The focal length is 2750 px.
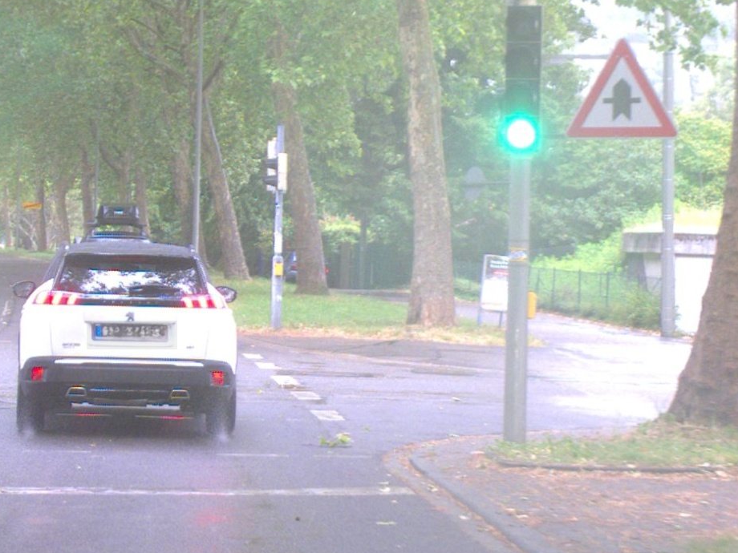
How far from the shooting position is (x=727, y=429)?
21387mm

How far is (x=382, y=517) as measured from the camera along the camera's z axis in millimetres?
15511

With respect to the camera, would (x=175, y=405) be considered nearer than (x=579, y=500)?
No

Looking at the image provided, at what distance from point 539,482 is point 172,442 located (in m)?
4.40

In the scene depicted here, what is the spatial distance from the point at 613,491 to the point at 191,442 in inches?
196

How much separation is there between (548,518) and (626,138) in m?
5.30

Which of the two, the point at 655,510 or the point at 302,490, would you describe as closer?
the point at 655,510

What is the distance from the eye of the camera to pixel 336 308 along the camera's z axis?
4930cm

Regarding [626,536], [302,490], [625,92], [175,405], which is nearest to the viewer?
[626,536]

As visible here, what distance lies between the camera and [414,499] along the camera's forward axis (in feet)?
54.8

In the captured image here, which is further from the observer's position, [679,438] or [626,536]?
[679,438]

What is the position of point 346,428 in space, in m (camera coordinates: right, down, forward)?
(-0.20, 1.27, 23.20)

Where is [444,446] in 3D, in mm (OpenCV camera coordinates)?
(615, 1361, 22304)

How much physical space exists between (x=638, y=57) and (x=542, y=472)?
3.43 m

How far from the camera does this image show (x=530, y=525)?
1483 centimetres

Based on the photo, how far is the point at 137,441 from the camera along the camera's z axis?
21205 millimetres

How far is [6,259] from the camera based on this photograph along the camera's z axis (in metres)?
21.1

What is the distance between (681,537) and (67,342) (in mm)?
7823

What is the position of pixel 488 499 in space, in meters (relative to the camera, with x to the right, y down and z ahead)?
(0.71, 1.32, 16.40)

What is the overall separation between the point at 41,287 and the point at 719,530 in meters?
9.84

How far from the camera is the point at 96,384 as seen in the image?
68.8ft

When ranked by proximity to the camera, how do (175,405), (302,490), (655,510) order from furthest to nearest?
(175,405)
(302,490)
(655,510)

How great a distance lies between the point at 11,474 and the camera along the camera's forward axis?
17886 millimetres
